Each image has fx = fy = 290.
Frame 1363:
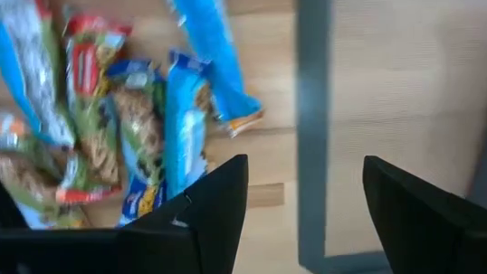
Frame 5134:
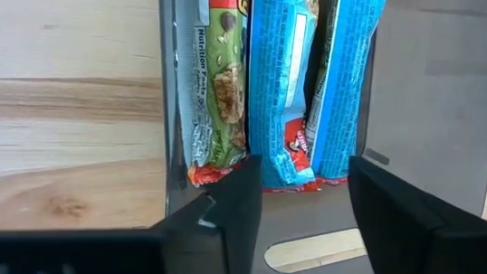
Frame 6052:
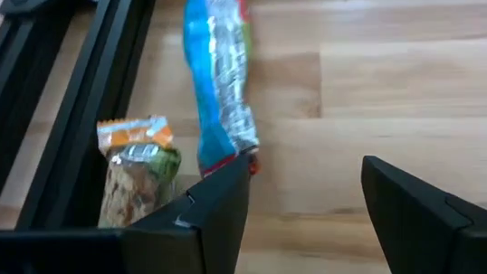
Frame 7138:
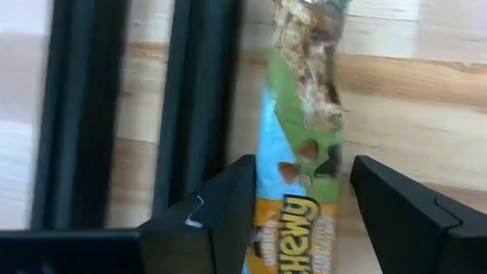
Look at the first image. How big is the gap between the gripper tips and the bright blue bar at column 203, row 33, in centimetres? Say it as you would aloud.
Eleven centimetres.

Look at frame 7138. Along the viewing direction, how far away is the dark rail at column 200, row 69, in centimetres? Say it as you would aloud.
Eleven centimetres.

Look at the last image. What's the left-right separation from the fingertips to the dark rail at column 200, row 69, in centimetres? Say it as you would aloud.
Left by four centimetres.

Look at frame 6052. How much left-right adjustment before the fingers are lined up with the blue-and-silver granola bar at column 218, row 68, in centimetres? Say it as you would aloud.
Left by four centimetres.

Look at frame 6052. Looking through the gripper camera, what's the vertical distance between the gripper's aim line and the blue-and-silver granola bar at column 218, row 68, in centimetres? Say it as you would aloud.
Up by three centimetres.

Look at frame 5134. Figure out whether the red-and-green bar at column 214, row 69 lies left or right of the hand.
Left.

